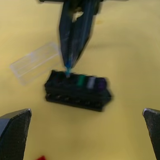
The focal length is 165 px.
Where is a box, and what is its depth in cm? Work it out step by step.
Position in the image: (78, 90)
Opposite edges: (44, 85), (111, 96)
Apparent size = sqrt((111 - 44)^2 + (96 - 85)^2) = 68 px
Real size ≈ 10.1 cm
Distance = focal length * real size / apparent size = 165 * 10.1 / 68 = 24.5 cm
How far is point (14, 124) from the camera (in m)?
0.076
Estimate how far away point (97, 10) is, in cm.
17.2
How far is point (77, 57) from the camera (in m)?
0.169
